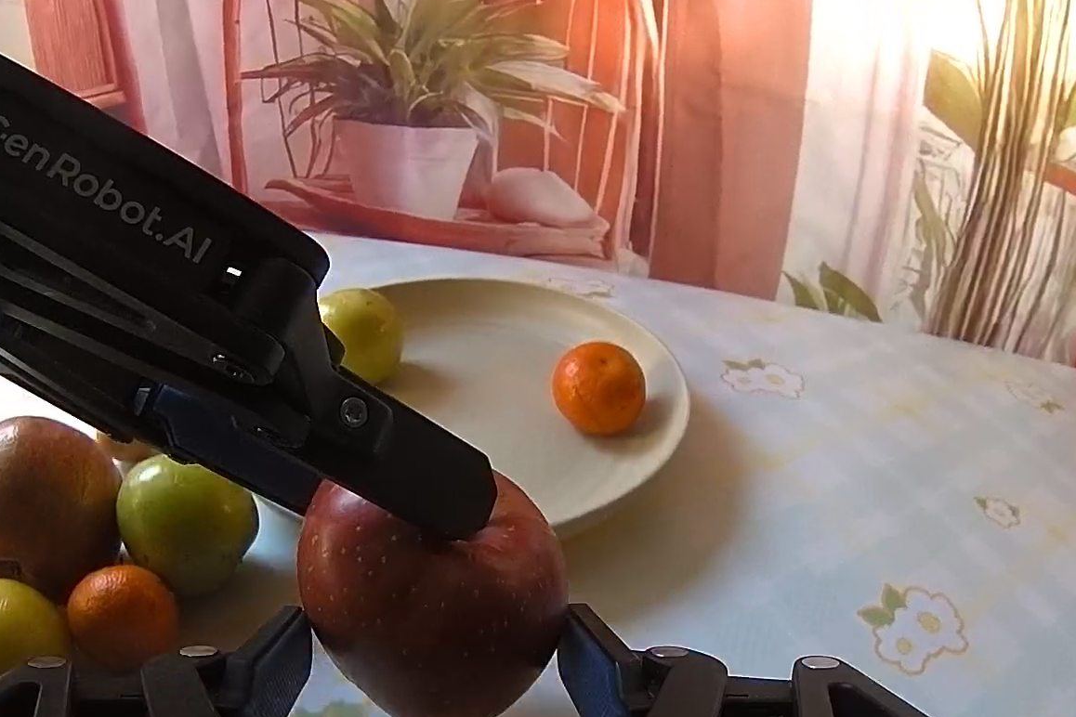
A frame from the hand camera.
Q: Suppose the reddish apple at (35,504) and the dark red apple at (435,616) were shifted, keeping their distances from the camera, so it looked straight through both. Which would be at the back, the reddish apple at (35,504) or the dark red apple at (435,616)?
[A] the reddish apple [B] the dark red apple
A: [A] the reddish apple
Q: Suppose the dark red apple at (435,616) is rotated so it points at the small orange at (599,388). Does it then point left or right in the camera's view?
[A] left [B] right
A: [B] right
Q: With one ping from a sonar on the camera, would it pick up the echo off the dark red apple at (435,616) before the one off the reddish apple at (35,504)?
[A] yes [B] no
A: [A] yes
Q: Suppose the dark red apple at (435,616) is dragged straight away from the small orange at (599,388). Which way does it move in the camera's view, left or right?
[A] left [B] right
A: [A] left
